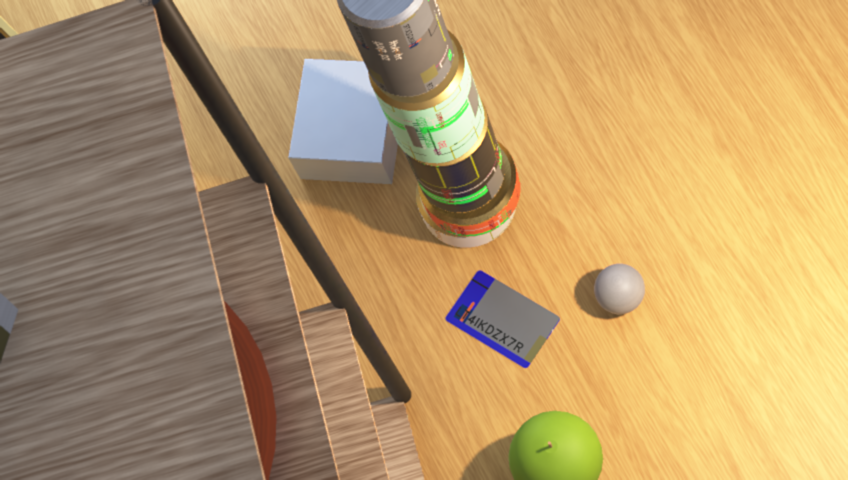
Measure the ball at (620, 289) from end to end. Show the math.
True size ≈ 4.2 cm
Endpoints: (594, 289), (644, 289)
Size in the image = 644 - 594 = 50 px
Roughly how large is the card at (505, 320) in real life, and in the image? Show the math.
True size ≈ 8.4 cm
Endpoints: (462, 294), (543, 343)
Size in the image = √((543 - 462)² + (343 - 294)²) = 95 px
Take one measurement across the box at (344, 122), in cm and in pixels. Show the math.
True size ≈ 10.5 cm
Endpoints: (341, 180), (348, 61)
Size in the image = √((348 - 341)² + (180 - 61)²) = 119 px
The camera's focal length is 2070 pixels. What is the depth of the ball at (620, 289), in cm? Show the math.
Distance from the camera = focal length · true size / size in the image = 2070 · 4.2 / 50 = 173.9 cm
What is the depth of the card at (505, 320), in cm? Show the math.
Distance from the camera = focal length · true size / size in the image = 2070 · 8.4 / 95 = 183.0 cm
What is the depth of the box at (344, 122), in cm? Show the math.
Distance from the camera = focal length · true size / size in the image = 2070 · 10.5 / 119 = 182.6 cm
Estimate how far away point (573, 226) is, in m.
1.797
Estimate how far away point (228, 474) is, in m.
0.987
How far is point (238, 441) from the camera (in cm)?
99.2
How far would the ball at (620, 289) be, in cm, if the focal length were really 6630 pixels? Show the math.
Distance from the camera = focal length · true size / size in the image = 6630 · 4.2 / 50 = 556.9 cm
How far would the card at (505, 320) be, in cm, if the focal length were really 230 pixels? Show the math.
Distance from the camera = focal length · true size / size in the image = 230 · 8.4 / 95 = 20.3 cm
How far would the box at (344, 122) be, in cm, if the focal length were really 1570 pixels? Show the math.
Distance from the camera = focal length · true size / size in the image = 1570 · 10.5 / 119 = 138.5 cm
